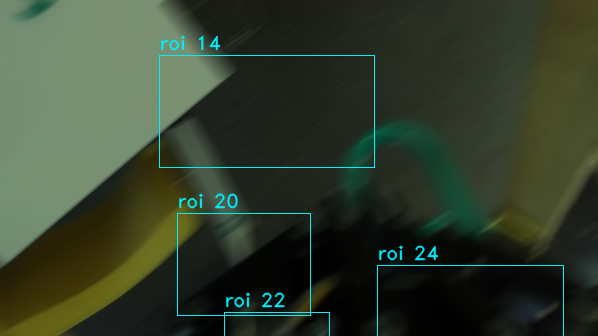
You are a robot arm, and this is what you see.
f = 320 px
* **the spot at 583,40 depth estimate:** 2.16 m
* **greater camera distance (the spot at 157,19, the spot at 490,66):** the spot at 490,66
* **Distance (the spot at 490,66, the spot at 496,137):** 1.00 m
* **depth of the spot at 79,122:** 0.45 m
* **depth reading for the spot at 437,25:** 1.79 m
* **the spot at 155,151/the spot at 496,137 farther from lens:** the spot at 496,137
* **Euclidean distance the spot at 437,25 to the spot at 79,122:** 1.89 m
